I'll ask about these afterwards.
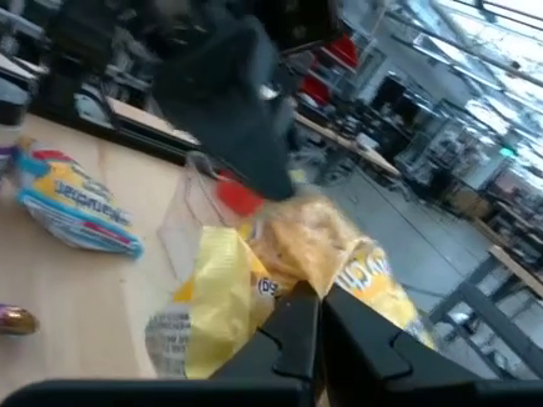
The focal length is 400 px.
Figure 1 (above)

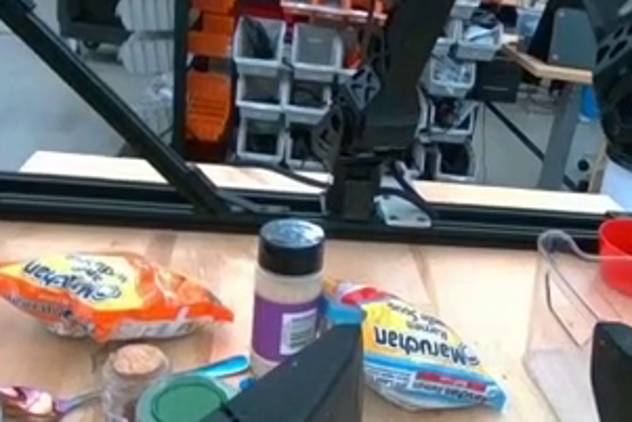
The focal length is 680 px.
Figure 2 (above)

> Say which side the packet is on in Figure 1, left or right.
left
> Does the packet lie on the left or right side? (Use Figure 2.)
right
